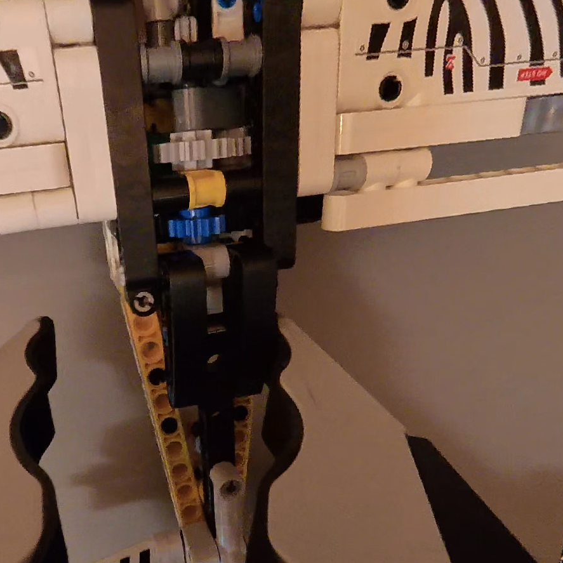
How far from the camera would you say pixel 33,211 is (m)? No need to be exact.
Somewhere near 0.10 metres.
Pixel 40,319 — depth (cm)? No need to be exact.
Estimated at 13 centimetres.
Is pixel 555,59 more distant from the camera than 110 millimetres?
Yes
